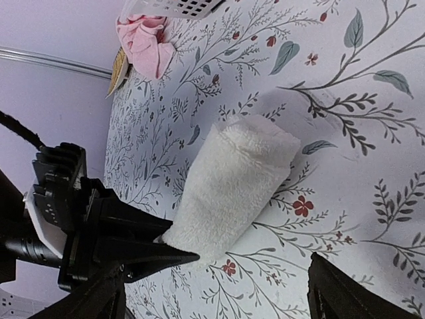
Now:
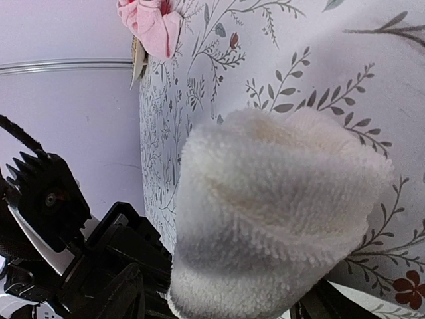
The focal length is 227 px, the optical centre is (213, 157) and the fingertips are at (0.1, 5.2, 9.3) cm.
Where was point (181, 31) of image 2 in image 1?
[172, 60]
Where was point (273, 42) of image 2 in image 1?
[239, 86]
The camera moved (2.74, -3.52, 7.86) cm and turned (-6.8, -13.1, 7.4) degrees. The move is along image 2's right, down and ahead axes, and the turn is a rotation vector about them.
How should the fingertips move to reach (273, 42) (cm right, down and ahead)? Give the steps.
Same point in image 1: (239, 86)
Lens distortion: too large to triangulate
Estimated depth ~ 10.3 cm
Right of the camera ~ 3.1 cm
Down from the camera ~ -5.9 cm
From the fingertips = (right, down, depth) - fingertips = (3.1, -5.9, 10.3) - (0.1, 5.2, 9.3) = (3.0, -11.1, 1.0) cm
Between the fingers? no
